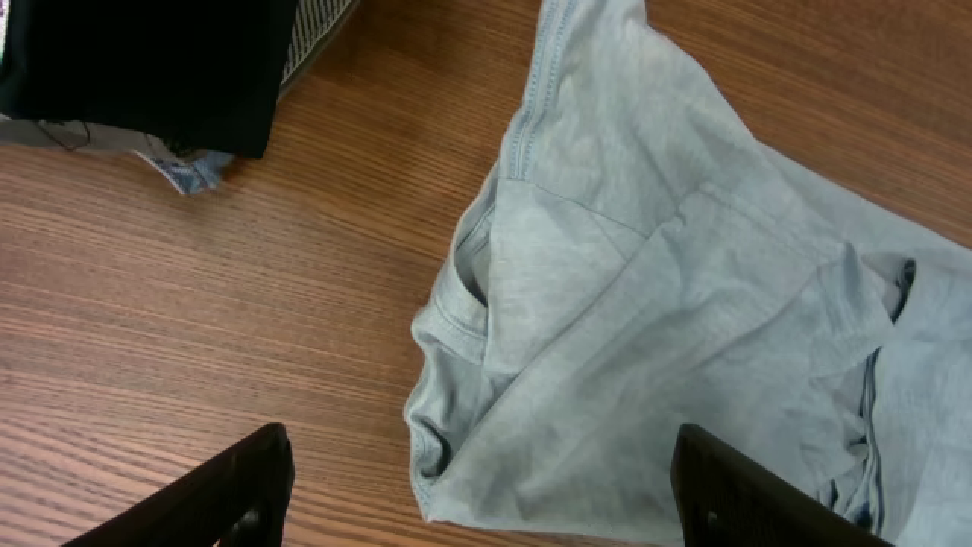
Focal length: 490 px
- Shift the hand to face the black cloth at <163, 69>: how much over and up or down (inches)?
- That's 2.8 inches left and 2.6 inches up.
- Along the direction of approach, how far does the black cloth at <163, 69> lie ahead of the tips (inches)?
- Approx. 1.8 inches.
